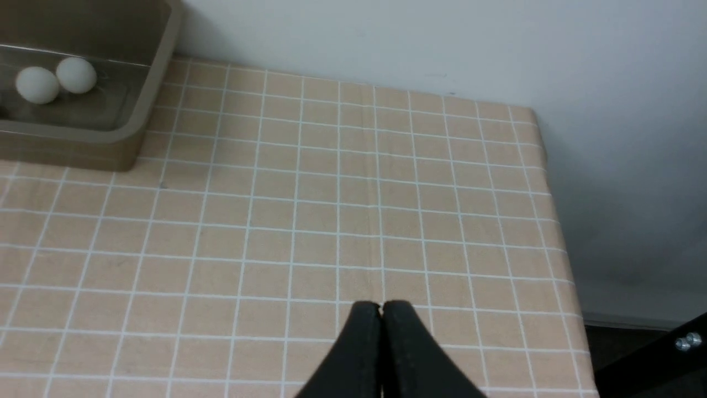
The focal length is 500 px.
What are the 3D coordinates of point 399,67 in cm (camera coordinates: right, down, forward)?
(4.6, -18.7, 66.4)

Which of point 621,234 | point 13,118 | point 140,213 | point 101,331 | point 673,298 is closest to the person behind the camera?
point 101,331

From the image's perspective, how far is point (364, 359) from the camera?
88 millimetres

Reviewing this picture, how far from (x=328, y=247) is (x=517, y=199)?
246 mm

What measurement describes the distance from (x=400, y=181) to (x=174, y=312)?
287 mm

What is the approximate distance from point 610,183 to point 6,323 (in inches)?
33.89

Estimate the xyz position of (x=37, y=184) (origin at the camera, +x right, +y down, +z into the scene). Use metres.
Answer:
(-0.334, -0.024, 0.515)

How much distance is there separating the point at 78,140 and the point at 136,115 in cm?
5.5

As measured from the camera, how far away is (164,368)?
0.439 metres

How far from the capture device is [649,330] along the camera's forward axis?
56.42 inches

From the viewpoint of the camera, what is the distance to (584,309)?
1315 millimetres

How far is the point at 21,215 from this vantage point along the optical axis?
494 millimetres

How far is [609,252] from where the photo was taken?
106.3 cm

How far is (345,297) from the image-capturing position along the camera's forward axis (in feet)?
1.658

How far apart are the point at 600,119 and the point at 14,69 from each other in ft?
2.531

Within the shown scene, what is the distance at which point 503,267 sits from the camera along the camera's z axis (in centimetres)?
55.8

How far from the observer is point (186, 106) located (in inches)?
23.84

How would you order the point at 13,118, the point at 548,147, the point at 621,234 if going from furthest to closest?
1. the point at 621,234
2. the point at 548,147
3. the point at 13,118

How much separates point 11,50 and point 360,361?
70.3 centimetres

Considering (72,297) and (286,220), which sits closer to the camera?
(72,297)

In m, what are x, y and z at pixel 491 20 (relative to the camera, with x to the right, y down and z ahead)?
(0.153, -0.225, 0.604)

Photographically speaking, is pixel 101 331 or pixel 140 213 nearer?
pixel 101 331

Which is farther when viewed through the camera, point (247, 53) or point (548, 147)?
point (548, 147)
